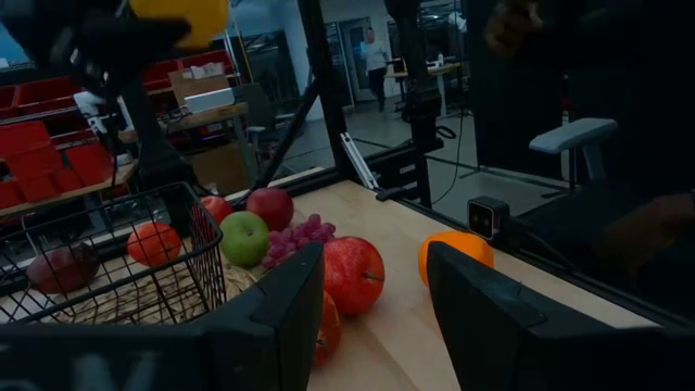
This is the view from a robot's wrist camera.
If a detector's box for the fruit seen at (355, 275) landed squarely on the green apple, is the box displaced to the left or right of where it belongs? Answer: Left.
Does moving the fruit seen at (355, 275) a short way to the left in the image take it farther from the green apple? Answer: No.
